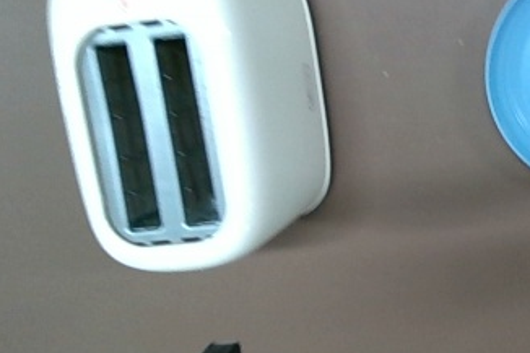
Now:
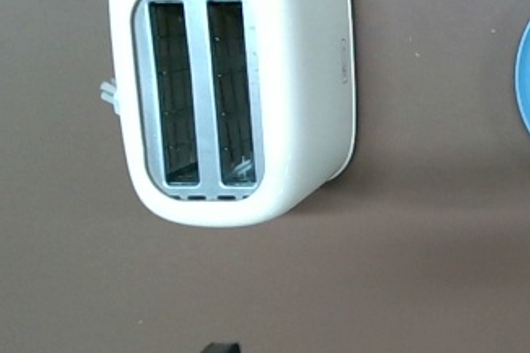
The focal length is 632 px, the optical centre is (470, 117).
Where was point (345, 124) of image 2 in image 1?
[316, 152]
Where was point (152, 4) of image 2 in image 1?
[98, 47]
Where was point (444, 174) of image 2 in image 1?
[426, 194]
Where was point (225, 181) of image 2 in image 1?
[189, 222]
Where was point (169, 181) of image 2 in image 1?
[133, 228]
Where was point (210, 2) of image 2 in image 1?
[157, 40]
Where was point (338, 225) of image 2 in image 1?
[324, 256]
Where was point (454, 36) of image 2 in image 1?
[421, 51]
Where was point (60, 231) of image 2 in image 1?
[44, 289]
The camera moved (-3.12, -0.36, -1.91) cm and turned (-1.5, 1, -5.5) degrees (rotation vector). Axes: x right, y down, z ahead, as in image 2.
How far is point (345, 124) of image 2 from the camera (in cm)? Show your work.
In image 1: (316, 152)
Lens distortion: small
With the camera's turn undone = (316, 152) rotated by (1.5, -1, 5.5) degrees = (303, 120)
Parallax in x = 303 - 345 = -42 px
Pixels from centre = 303 - 470 = -167 px
Depth = (focal length * move right - pixels from centre * move ahead) / parallax = (632 * (-3.12) - (-167) * (-1.91)) / (-42) = (-1971.84 - 318.97) / (-42) = -2290.81 / (-42) = 54.5 cm
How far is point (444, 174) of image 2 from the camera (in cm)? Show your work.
In image 1: (426, 194)
Lens distortion: small
With the camera's turn undone = (426, 194) rotated by (1.5, -1, 5.5) degrees = (409, 172)
Parallax in x = 409 - 444 = -35 px
Pixels from centre = 409 - 470 = -61 px
Depth = (focal length * move right - pixels from centre * move ahead) / parallax = (632 * (-3.12) - (-61) * (-1.91)) / (-35) = (-1971.84 - 116.51) / (-35) = -2088.35 / (-35) = 59.7 cm
